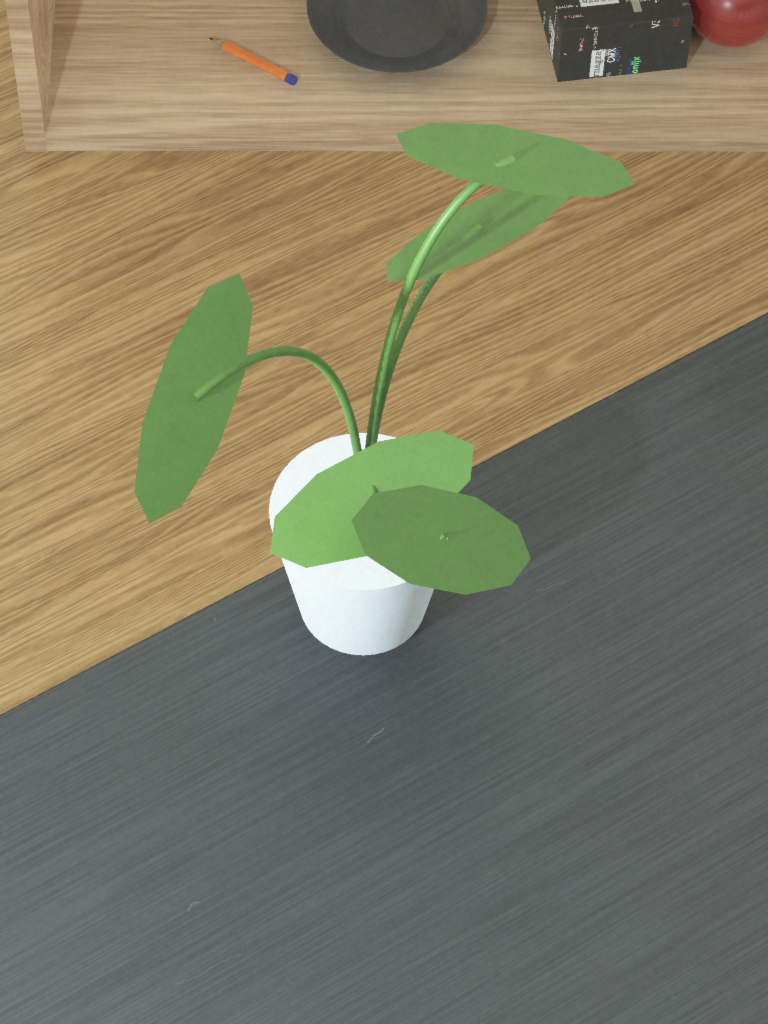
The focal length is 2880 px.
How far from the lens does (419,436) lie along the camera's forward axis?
1.184 m

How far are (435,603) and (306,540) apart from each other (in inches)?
6.81

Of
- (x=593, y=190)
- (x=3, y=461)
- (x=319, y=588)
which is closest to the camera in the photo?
(x=593, y=190)

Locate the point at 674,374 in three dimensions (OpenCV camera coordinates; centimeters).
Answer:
(14.1, -6.7, 139.6)

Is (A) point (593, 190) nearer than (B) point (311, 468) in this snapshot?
Yes

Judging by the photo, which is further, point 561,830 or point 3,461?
point 3,461

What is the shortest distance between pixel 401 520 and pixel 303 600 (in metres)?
0.144

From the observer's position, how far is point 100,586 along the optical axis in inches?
85.88

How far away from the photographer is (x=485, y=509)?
3.854 ft

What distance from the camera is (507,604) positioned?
1.321m

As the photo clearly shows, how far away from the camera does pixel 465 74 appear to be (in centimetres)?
245.3

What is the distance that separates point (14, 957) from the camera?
1.219 m

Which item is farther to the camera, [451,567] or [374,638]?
[374,638]

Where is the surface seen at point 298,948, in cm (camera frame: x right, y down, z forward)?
(-3.6, 18.6, 122.3)

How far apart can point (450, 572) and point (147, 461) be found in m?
0.159

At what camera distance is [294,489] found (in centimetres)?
126.5

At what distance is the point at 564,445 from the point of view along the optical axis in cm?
137.2

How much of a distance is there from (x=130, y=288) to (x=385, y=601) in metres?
1.132

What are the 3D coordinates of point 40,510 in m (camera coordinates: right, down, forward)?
(-0.265, -0.001, 2.219)

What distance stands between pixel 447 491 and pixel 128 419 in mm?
1132

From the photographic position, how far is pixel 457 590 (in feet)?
3.821

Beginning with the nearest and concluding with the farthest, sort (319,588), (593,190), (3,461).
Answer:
1. (593,190)
2. (319,588)
3. (3,461)

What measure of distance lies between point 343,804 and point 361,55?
129.5 centimetres
